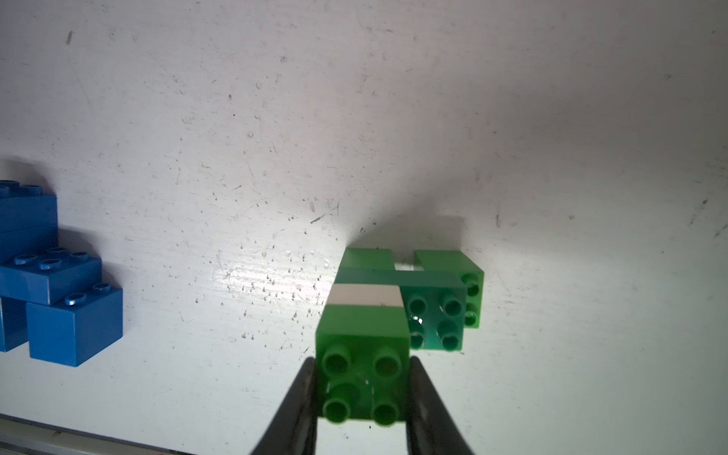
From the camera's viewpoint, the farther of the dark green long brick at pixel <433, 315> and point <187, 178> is point <187, 178>.
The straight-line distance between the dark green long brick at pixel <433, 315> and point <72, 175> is 25 cm.
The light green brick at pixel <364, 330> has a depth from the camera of 9 cm.
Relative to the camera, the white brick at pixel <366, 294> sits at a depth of 11 cm.
